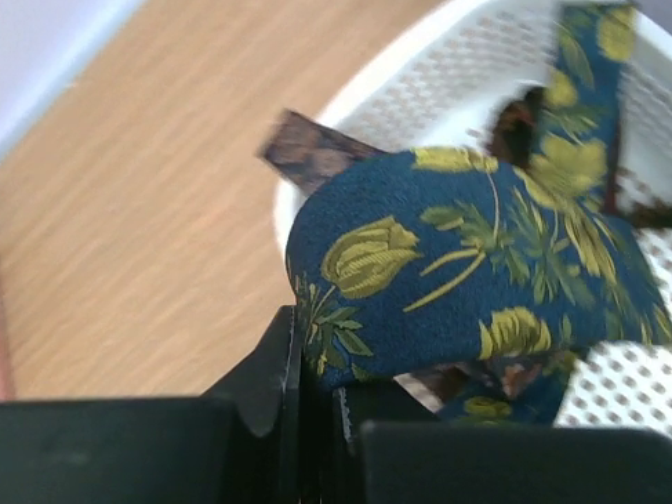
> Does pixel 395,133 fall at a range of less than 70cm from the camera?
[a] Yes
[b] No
a
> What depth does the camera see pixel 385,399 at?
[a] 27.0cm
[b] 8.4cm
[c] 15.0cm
b
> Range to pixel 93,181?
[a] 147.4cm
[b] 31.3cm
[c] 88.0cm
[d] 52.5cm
d
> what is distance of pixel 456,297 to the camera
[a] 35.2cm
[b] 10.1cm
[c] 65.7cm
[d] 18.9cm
b
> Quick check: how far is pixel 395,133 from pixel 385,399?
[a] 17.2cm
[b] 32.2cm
b
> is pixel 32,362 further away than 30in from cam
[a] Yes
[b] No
b
